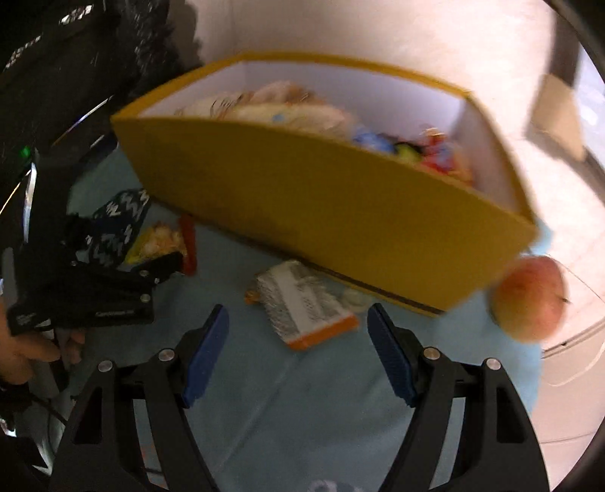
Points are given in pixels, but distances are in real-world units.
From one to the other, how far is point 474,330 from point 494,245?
123 millimetres

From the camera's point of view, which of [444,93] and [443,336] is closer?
[443,336]

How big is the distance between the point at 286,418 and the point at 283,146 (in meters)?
0.16

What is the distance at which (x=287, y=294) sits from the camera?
0.14 m

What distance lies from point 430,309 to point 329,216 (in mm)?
111

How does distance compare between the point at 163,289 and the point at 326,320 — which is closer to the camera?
the point at 326,320

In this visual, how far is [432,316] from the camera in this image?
16.1 cm

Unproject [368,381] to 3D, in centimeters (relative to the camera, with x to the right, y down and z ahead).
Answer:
(4.8, 9.4, 14.0)

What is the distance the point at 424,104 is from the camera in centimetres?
20.9

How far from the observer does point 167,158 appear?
13.8 cm

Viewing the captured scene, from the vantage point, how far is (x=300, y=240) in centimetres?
14.9

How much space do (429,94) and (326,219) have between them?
0.742ft

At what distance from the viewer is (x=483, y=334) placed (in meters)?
0.15

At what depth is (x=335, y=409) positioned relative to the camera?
0.13 m

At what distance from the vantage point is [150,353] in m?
0.15

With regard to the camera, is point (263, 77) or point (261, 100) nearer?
point (261, 100)

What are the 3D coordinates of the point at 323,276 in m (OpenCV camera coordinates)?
(0.019, 0.022, 0.181)

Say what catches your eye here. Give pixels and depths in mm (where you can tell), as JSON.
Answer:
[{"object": "apple", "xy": [529, 299]}, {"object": "silver-and-orange packet", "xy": [306, 307], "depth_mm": 143}]
